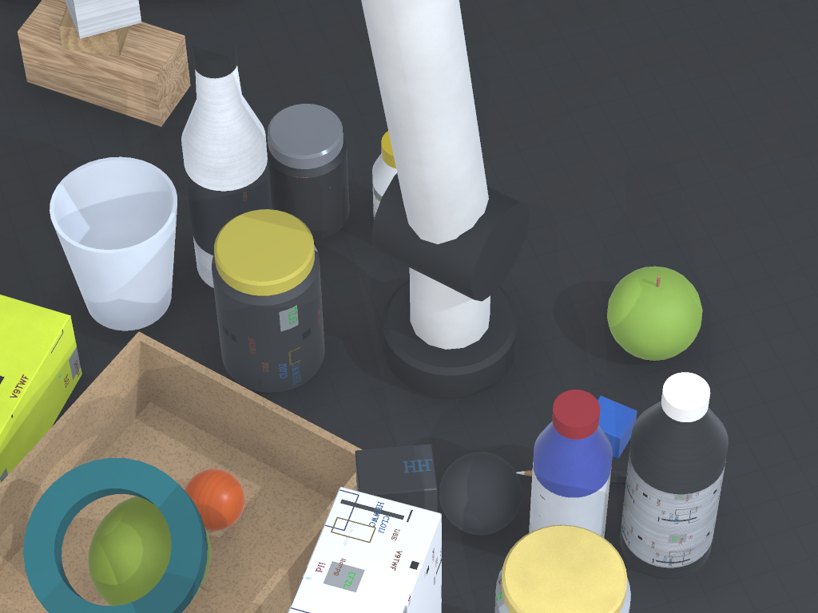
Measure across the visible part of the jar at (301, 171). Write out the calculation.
Actual size ≈ 5.8 cm
Opposite edges: (269, 174), (347, 169)
Size in pixels = √((347 - 269)² + (174 - 169)²) = 78 px
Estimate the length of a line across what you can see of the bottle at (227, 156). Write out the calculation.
Actual size ≈ 5.9 cm
Opposite edges: (183, 162), (266, 152)
Size in pixels = √((266 - 183)² + (162 - 152)²) = 84 px
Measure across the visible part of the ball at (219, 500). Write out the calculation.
Actual size ≈ 4.1 cm
Opposite edges: (203, 470), (233, 524)
Size in pixels = √((233 - 203)² + (524 - 470)²) = 62 px
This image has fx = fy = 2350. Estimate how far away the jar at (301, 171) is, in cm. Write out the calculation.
Depth = focal length × actual size / size in pixels = 2350 × 5.8 / 78 = 174.7 cm
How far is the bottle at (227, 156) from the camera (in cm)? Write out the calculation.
Depth = focal length × actual size / size in pixels = 2350 × 5.9 / 84 = 165.1 cm
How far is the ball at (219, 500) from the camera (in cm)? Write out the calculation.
Depth = focal length × actual size / size in pixels = 2350 × 4.1 / 62 = 155.4 cm
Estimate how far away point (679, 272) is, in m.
1.771
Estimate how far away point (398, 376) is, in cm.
170.3
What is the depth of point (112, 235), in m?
1.753
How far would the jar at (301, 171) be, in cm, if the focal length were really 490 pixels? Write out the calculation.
Depth = focal length × actual size / size in pixels = 490 × 5.8 / 78 = 36.4 cm
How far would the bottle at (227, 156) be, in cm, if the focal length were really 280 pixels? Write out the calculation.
Depth = focal length × actual size / size in pixels = 280 × 5.9 / 84 = 19.7 cm
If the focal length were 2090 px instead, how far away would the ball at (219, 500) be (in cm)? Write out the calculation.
Depth = focal length × actual size / size in pixels = 2090 × 4.1 / 62 = 138.2 cm
